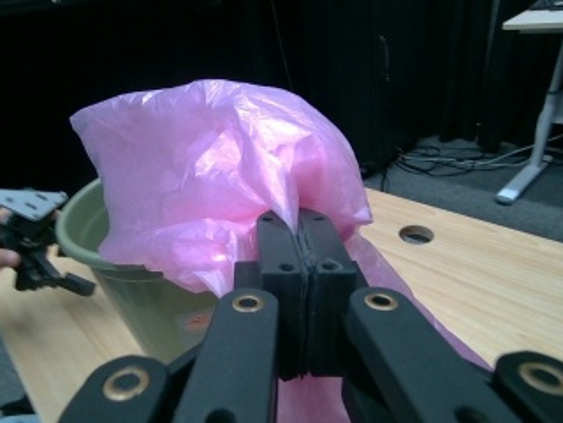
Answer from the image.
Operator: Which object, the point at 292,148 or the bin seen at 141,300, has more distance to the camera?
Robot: The bin seen at 141,300
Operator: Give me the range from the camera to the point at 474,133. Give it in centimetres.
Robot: 225.1 cm
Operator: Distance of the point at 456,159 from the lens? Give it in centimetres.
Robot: 210.1 cm
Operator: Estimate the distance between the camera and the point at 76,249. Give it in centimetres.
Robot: 30.2 cm
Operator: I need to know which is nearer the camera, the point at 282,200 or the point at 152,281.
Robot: The point at 282,200
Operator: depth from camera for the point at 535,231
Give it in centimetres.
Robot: 155.7 cm
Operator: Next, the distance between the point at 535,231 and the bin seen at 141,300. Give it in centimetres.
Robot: 166.9 cm
